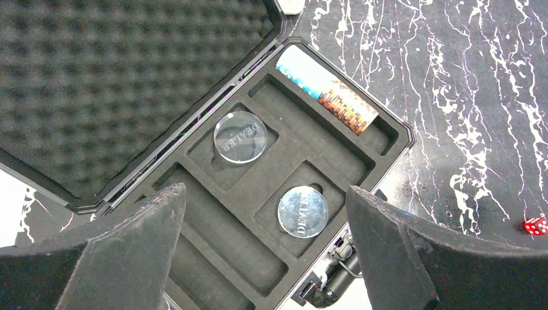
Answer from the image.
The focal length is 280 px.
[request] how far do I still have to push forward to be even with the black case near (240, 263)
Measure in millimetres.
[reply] About 27 millimetres
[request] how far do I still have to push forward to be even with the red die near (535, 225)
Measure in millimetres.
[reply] About 83 millimetres
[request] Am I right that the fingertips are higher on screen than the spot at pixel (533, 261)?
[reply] Yes
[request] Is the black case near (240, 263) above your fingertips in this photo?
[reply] No
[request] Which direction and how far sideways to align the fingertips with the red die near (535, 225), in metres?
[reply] 0.35 metres to the right
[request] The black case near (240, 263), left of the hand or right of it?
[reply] Left
